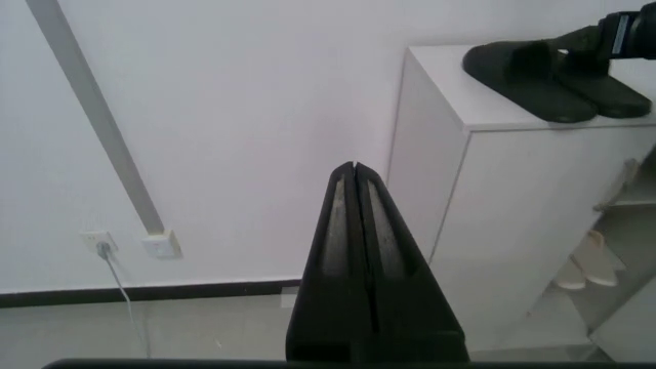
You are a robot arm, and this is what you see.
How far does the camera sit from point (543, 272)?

65.9 centimetres.

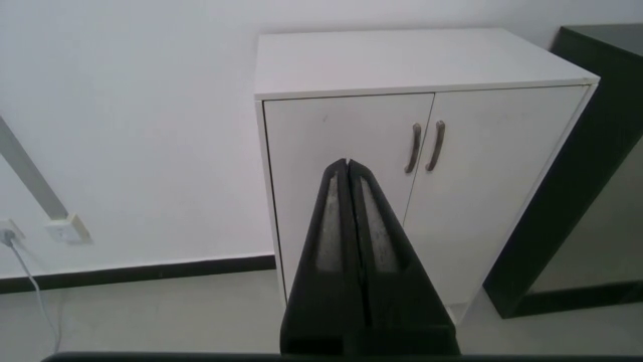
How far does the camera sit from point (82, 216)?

99.1 centimetres.

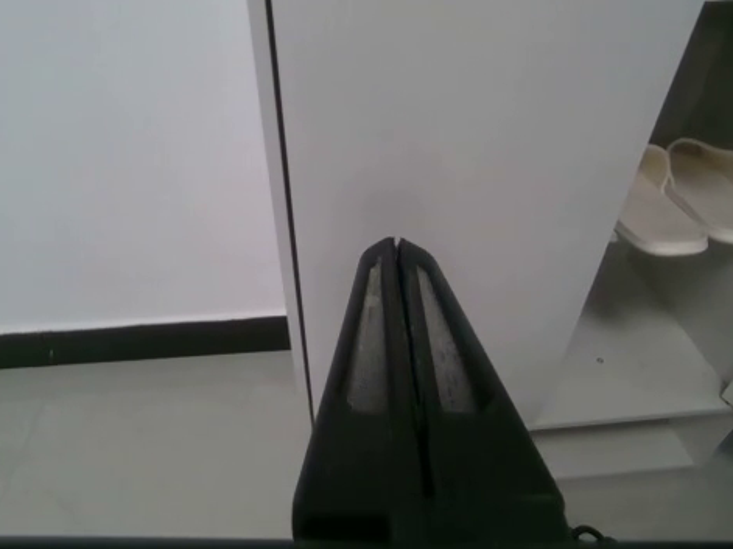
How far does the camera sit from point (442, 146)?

36.3 centimetres.

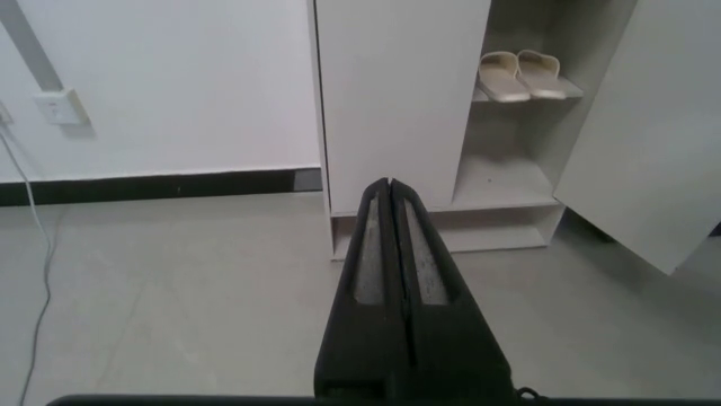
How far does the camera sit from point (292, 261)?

94.6 centimetres.

